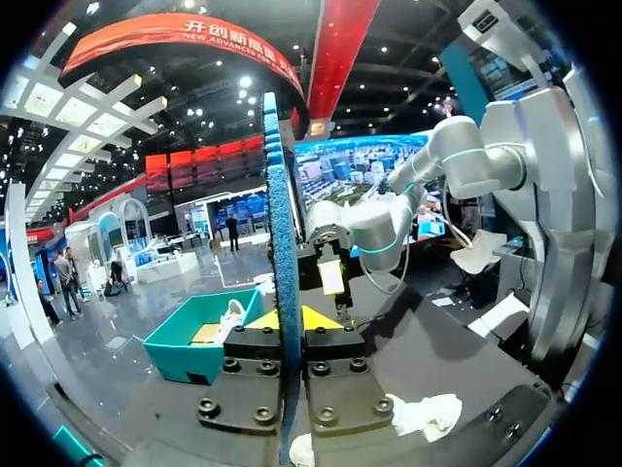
Where along the depth axis is pixel (x=387, y=233), counting from the camera?
A) 0.419 m
B) 0.274 m

A) 0.419 m

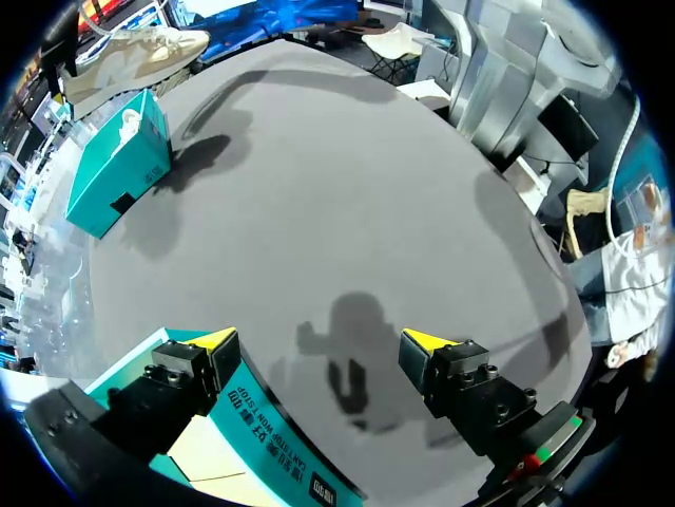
Where along the depth axis is pixel (x=476, y=216), counting from the camera?
A) 0.338 m
B) 0.171 m

A) 0.338 m

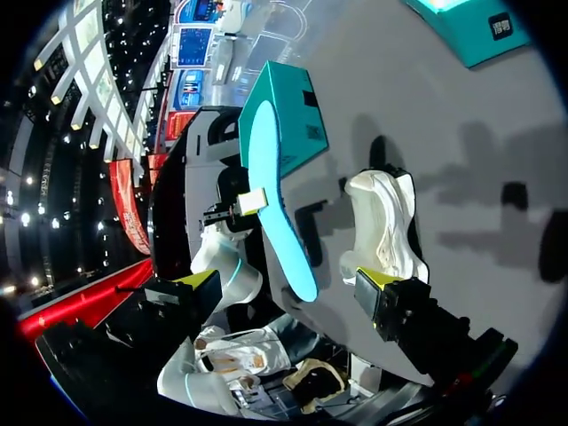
Where along the depth axis is pixel (x=149, y=90), counting from the camera?
A) 8.884 m
B) 4.860 m

B) 4.860 m

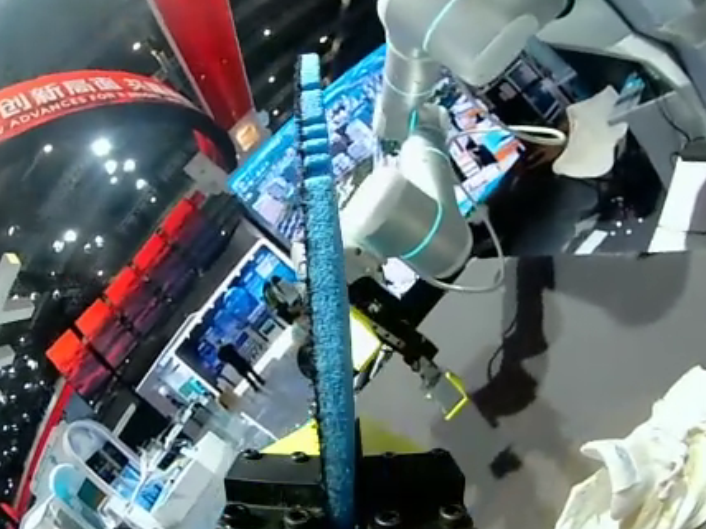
Where along the depth axis is pixel (x=192, y=490), counting from the camera?
A) 6.024 m
B) 3.851 m

B) 3.851 m

